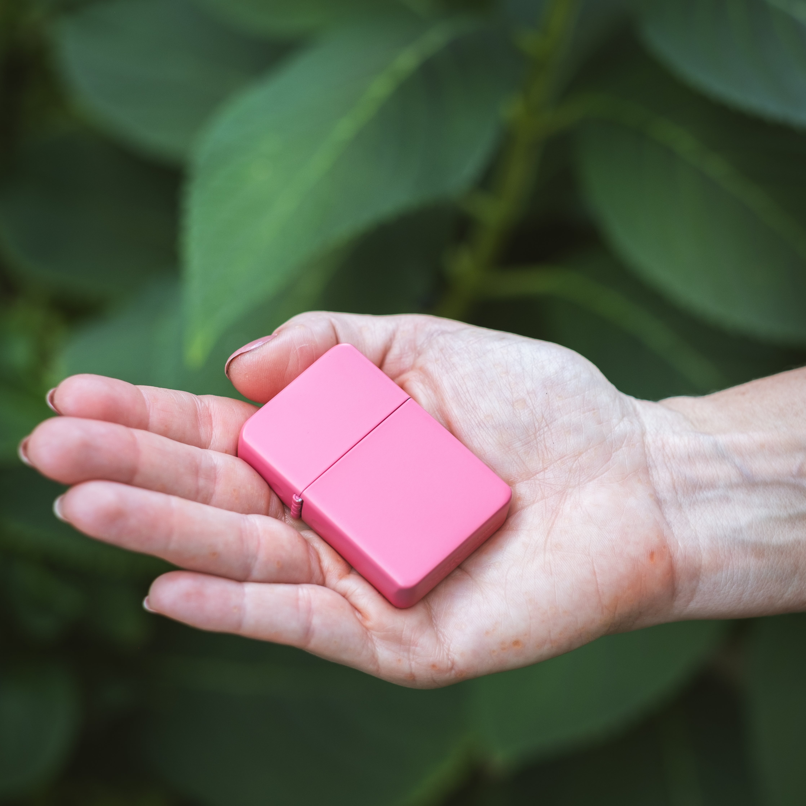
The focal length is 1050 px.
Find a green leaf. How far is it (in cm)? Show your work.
Location: (336, 156)
Edges: (188, 272), (488, 33)
Size in pixels = √((488 - 188)² + (272 - 33)²) = 384 px
Real size ≈ 9.4 cm
Distance = focal length · real size / size in pixels = 1050 · 9.4 / 384 = 25.7 cm
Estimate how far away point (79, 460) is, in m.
0.197
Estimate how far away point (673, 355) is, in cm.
31.5
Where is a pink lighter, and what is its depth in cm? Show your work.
Location: (373, 475)
Edges: (276, 395), (467, 554)
Size in pixels = √((467 - 276)² + (554 - 395)²) = 249 px
Real size ≈ 5.5 cm
Distance = focal length · real size / size in pixels = 1050 · 5.5 / 249 = 23.2 cm
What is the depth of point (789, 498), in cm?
24.9
